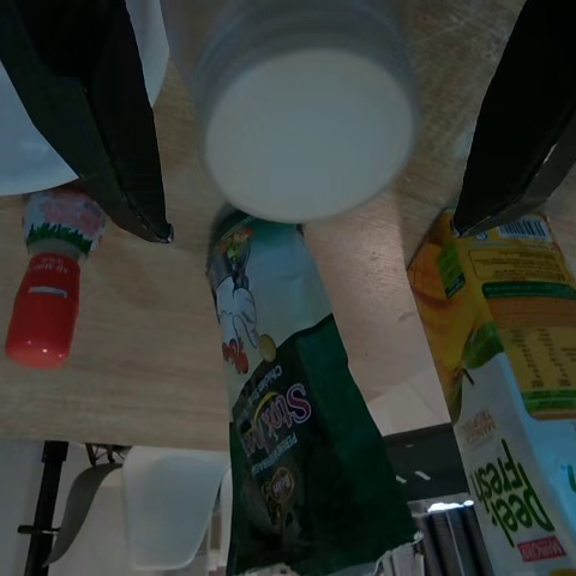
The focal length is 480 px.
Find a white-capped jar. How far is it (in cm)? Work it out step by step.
Pixel: (301, 84)
Edge pixels: (196, 111), (418, 111)
Apparent size = 418 − 196 = 222 px
Real size ≈ 3.7 cm
Depth = focal length × real size ÷ apparent size = 480 × 3.7 ÷ 222 = 8.0 cm
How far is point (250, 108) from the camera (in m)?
0.075
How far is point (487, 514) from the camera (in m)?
0.248
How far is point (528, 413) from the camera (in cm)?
21.8
